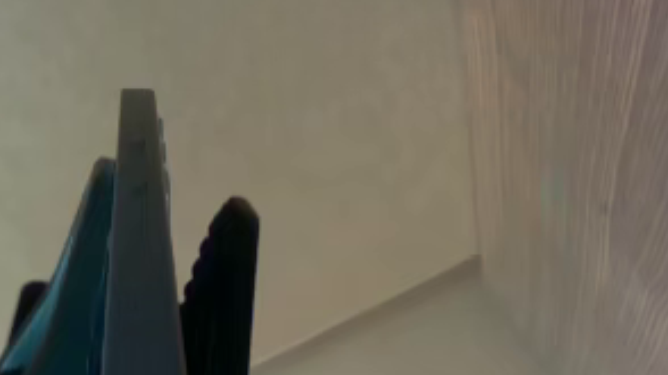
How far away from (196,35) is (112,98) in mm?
69

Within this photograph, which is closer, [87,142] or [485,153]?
[87,142]

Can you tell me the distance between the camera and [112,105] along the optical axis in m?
0.48

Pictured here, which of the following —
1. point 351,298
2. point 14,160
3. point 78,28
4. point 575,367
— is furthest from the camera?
point 351,298

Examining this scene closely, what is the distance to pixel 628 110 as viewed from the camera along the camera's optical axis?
0.44 metres

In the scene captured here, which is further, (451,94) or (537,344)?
(537,344)

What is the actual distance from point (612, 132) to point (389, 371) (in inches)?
22.25

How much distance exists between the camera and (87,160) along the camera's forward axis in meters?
0.51

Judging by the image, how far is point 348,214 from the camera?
2.393 ft

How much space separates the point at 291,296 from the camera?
811 mm

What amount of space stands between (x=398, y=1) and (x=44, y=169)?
0.27 m

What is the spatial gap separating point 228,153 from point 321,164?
0.10m

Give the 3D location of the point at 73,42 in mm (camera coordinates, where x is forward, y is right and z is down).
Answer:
(430, -156, -89)

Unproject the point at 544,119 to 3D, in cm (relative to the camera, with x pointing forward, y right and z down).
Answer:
(54.4, 13.7, -4.5)

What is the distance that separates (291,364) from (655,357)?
493 mm

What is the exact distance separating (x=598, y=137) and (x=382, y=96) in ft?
0.58

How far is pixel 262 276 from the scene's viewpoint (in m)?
0.75

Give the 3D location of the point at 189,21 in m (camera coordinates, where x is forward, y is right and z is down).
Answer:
(0.463, -0.091, -0.104)

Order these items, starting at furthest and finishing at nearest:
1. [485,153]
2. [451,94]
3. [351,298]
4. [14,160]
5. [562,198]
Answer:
[351,298], [485,153], [451,94], [562,198], [14,160]

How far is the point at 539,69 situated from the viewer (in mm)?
509

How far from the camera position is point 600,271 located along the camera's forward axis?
60.3 cm

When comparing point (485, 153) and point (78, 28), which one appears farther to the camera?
point (485, 153)

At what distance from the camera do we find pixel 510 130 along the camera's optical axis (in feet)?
2.00
